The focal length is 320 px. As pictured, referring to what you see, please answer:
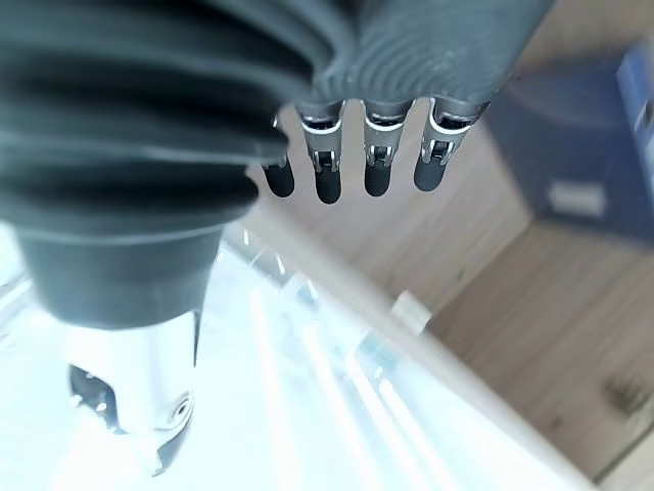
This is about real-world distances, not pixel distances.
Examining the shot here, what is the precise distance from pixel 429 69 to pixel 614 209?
1.793 ft

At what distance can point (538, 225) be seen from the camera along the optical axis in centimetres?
60.6

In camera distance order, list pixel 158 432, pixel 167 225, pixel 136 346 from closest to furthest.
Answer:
pixel 167 225 < pixel 136 346 < pixel 158 432

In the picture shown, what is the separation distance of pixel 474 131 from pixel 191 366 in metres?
0.565

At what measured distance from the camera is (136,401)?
0.352 feet

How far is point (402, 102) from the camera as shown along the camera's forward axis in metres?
0.100

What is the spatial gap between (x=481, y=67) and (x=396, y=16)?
1.15 inches

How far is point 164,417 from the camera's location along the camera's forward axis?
12.2 centimetres

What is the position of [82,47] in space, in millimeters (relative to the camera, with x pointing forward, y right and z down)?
(39, -29, -27)

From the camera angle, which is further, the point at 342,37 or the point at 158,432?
the point at 158,432

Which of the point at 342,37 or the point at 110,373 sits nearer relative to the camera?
the point at 342,37

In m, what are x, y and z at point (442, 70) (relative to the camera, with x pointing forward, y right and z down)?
(0.079, 0.031, -0.047)

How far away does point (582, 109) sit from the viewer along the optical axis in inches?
14.83

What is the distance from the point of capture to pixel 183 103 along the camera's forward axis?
0.052 meters

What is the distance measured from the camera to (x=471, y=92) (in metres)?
0.091

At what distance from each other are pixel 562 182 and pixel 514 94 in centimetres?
15.2

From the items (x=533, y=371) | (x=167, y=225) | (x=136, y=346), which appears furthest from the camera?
(x=533, y=371)

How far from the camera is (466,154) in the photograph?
548mm

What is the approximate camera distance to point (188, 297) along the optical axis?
0.081 metres

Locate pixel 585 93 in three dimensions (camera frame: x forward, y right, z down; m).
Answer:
(0.364, 0.307, -0.192)

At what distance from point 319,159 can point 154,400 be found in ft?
0.389

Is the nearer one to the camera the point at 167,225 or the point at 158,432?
the point at 167,225

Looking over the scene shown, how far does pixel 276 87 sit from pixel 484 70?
2.14 inches
